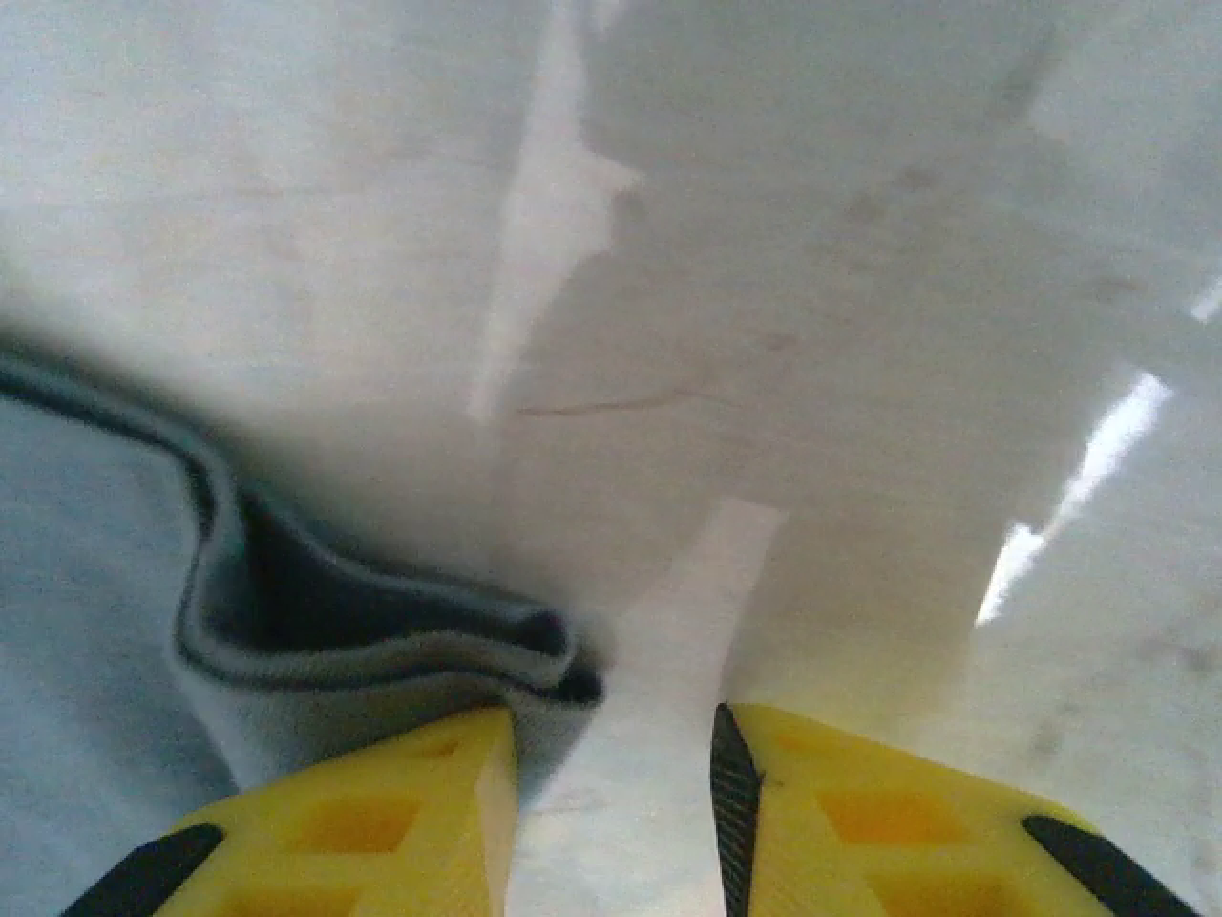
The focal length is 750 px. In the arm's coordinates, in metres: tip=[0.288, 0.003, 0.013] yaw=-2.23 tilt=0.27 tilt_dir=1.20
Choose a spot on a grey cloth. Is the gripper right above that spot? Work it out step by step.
Grey cloth: at (193, 650)
Spot straight below the gripper: (624, 711)
Gap right in the picture: about -0.049 m
Gap up in the picture: about 0.014 m
Picture right, in the arm's axes = (cos(yaw), sin(yaw)) = (cos(-2.23), sin(-2.23)) = (-0.612, -0.790)
Picture up, in the arm's axes = (-sin(yaw), cos(yaw)) = (0.790, -0.612)
Move = gap right * picture right + gap up * picture up = -0.049 * (-0.612, -0.790) + 0.014 * (0.790, -0.612) = (0.041, 0.030) m
New position = tip + move = (0.288, 0.003) + (0.041, 0.030) = (0.329, 0.033) m
Distance to move = sqrt(0.041^2 + 0.030^2) = 0.051 m
Lined up (within 0.02 m)? 0.051 >= 0.02, so no
